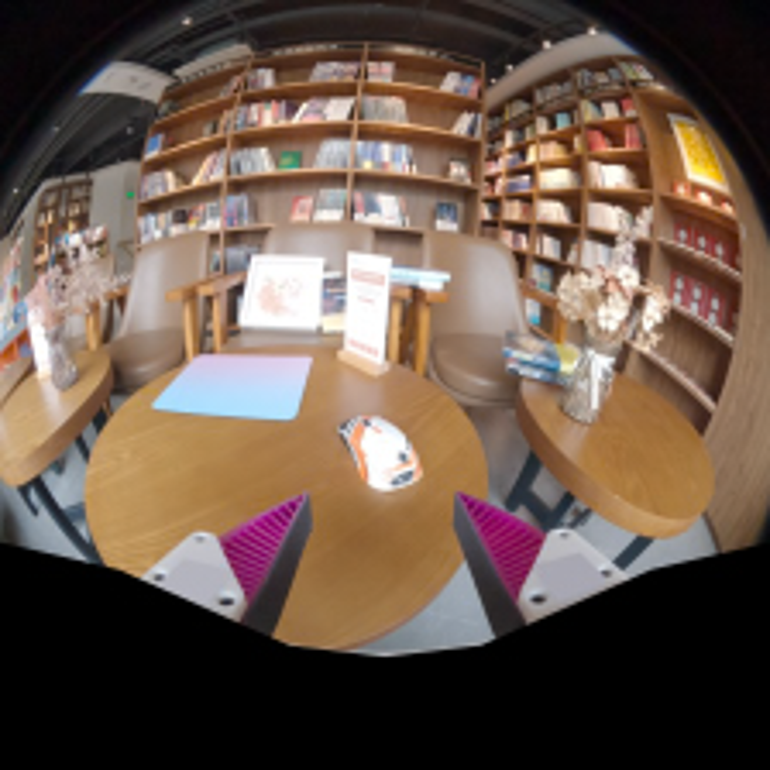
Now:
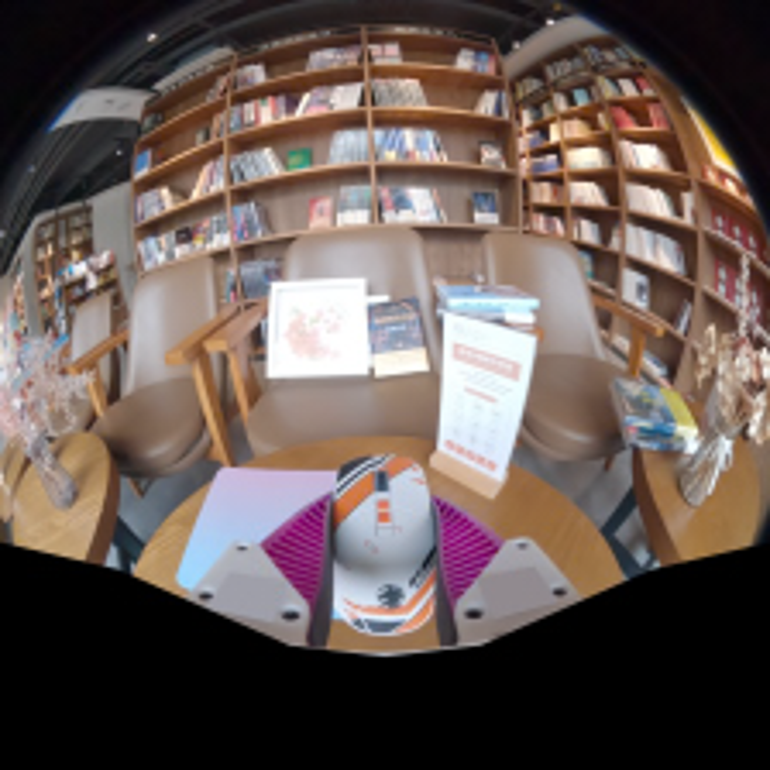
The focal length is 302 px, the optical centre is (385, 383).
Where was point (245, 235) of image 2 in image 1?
[234, 222]
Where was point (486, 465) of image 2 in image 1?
[372, 353]
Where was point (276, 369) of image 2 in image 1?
[247, 319]
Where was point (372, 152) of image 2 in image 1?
[353, 161]
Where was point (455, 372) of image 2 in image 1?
[352, 288]
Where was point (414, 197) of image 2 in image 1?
[383, 203]
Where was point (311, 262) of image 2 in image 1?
[284, 243]
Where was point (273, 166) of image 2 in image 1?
[266, 164]
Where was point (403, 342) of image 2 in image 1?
hidden
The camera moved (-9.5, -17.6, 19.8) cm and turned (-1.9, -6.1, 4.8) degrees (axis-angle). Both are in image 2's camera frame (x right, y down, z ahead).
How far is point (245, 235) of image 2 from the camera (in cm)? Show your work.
In image 1: (234, 222)
Lens distortion: too large to triangulate
Depth by eye ≈ 150.8 cm
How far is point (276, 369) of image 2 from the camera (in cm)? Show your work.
In image 1: (247, 319)
Lens distortion: too large to triangulate
Depth by eye ≈ 81.1 cm
